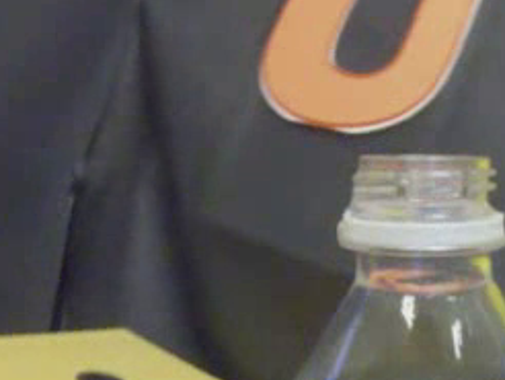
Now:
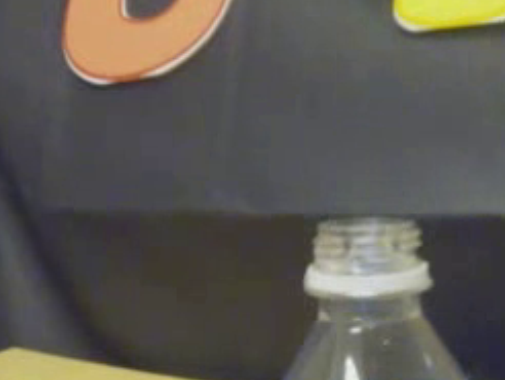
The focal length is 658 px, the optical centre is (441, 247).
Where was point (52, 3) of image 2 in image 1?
[258, 19]
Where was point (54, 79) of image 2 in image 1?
[242, 95]
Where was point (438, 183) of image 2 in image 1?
out of view
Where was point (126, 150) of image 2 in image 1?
[297, 194]
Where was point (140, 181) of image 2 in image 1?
[303, 228]
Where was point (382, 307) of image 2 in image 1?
moved
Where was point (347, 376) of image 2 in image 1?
moved
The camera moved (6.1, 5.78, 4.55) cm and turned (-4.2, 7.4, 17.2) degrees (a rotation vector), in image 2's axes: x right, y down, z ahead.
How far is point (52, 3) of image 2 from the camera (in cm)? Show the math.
In image 1: (258, 19)
Lens distortion: too large to triangulate
Depth by eye ≈ 65.1 cm
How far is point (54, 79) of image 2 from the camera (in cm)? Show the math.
In image 1: (242, 95)
Lens distortion: too large to triangulate
Depth by eye ≈ 64.1 cm
